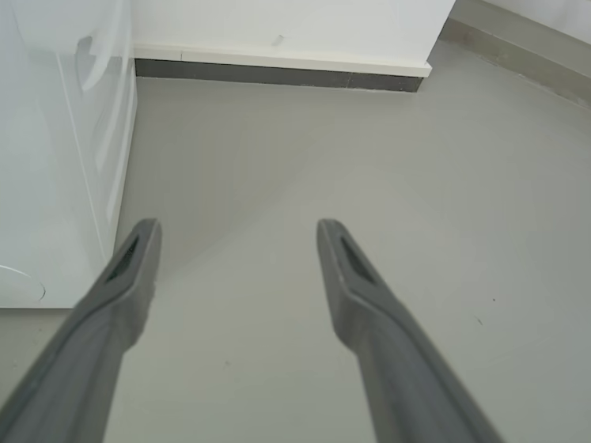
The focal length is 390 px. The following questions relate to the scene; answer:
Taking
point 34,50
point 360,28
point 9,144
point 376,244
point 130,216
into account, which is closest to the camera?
point 34,50

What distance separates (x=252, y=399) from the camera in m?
0.476

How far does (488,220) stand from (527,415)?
342mm

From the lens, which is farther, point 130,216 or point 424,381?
point 130,216

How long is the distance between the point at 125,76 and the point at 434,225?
1.955ft

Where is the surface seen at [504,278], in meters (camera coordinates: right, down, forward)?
(0.331, 0.090, 0.688)

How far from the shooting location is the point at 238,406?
1.533 feet

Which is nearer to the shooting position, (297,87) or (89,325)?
(89,325)

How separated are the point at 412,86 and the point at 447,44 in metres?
0.370

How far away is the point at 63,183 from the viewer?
300mm

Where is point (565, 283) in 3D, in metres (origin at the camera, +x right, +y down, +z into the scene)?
(0.436, 0.100, 0.709)

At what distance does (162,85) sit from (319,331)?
25.06 inches

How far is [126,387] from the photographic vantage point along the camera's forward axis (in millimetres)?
446

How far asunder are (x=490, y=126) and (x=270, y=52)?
1.787 ft

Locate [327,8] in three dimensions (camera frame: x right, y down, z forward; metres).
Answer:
(0.065, -0.445, 0.816)

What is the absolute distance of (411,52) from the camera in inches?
36.94

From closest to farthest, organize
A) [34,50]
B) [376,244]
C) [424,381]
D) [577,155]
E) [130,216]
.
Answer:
[424,381] → [34,50] → [130,216] → [376,244] → [577,155]

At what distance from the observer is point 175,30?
2.600ft

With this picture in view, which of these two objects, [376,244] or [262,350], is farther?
[376,244]

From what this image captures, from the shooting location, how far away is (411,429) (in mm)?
67

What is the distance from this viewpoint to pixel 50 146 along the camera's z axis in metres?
0.265

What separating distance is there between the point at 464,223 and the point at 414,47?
438 mm

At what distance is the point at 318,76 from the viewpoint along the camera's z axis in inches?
36.52
